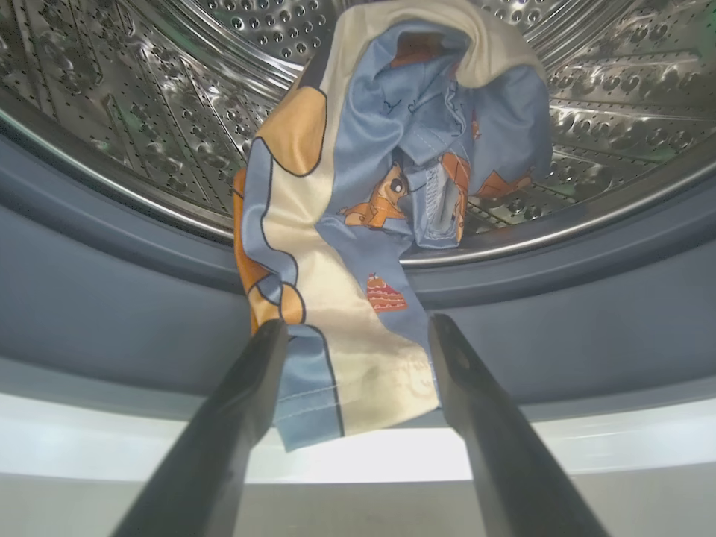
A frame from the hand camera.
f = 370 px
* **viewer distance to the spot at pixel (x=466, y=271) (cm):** 19.3
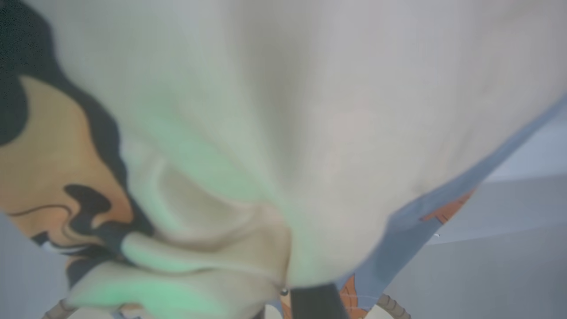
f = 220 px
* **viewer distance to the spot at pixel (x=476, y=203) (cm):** 40.7
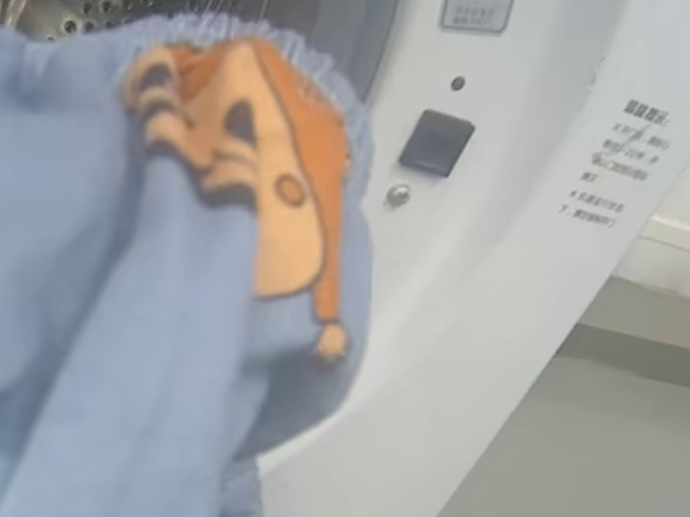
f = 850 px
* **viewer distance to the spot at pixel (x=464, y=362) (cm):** 37.6
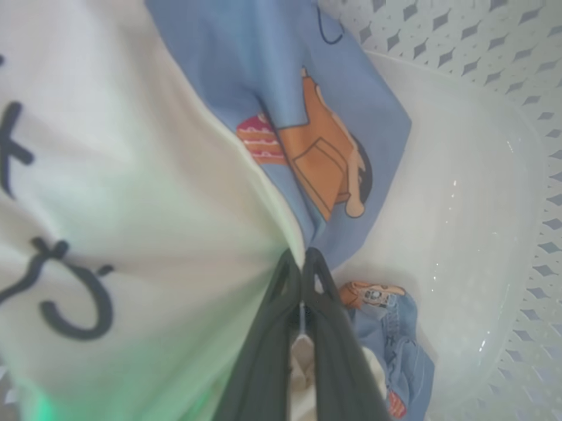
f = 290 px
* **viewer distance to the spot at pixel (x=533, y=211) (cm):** 12.8
